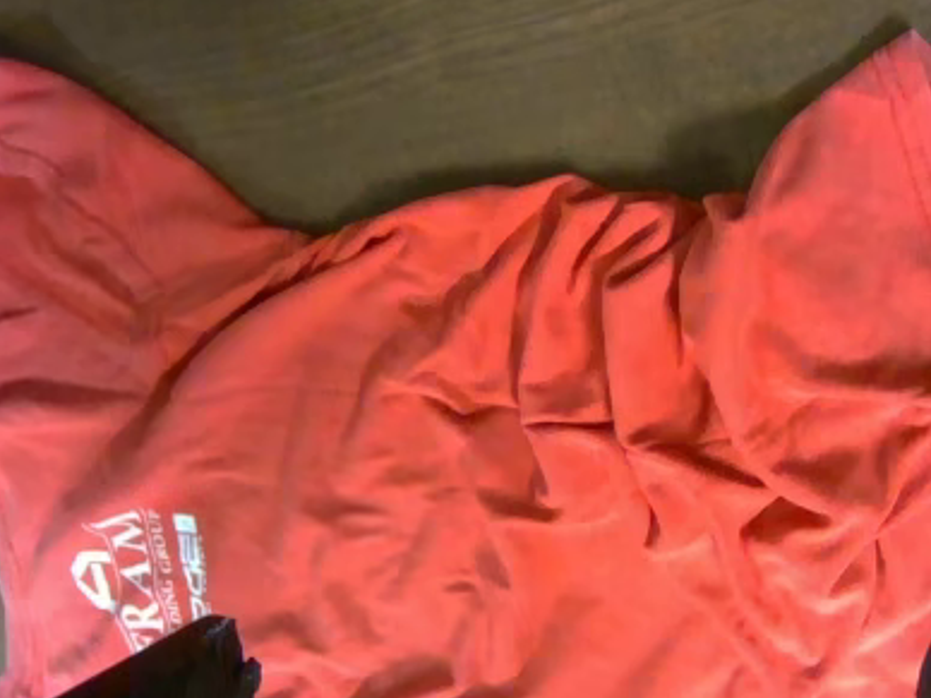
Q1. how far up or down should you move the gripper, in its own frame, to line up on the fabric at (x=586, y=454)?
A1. Down by 0.091 m.

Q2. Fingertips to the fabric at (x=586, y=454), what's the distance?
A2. 0.226 m.

